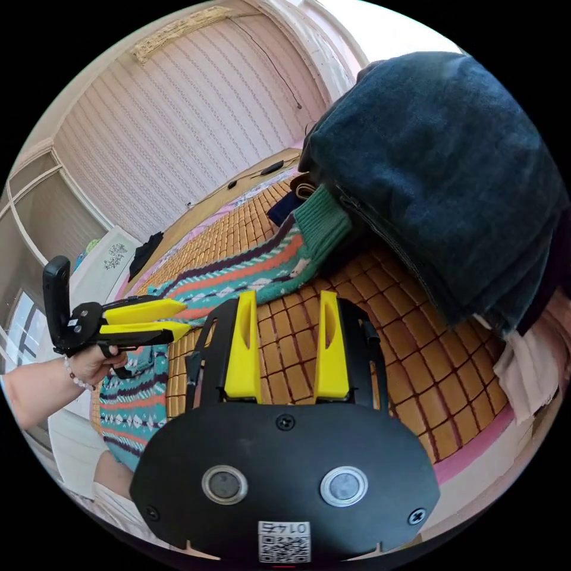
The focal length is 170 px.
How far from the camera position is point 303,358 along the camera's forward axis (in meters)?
0.192

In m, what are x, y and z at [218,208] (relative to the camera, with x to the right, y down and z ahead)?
(-0.379, -0.461, 0.823)

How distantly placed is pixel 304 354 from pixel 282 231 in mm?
222

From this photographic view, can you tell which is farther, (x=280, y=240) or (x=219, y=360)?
(x=280, y=240)

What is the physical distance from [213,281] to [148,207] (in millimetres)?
1893

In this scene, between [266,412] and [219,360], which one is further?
[219,360]

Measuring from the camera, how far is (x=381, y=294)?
192 millimetres

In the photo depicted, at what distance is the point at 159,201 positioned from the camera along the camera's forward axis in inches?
52.24

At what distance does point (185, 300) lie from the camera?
1.111 ft

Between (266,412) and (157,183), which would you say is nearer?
(266,412)

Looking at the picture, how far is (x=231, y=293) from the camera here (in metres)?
0.293

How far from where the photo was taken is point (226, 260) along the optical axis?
14.45 inches

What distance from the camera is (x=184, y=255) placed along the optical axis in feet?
2.014

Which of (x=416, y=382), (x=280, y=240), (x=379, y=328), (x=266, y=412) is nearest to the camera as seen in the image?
(x=266, y=412)

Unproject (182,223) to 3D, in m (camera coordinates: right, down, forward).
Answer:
(-0.875, -0.568, 1.178)

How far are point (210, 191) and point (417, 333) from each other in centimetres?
194.7

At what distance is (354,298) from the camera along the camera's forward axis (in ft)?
0.678

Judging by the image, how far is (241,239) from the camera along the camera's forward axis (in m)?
0.443

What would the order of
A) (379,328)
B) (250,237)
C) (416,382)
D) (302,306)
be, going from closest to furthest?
(416,382)
(379,328)
(302,306)
(250,237)

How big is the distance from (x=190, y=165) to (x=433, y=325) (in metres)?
2.020

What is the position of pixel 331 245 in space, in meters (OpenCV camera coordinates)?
(0.065, -0.066, 0.230)

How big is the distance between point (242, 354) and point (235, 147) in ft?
6.290

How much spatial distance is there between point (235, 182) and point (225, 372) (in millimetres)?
1314
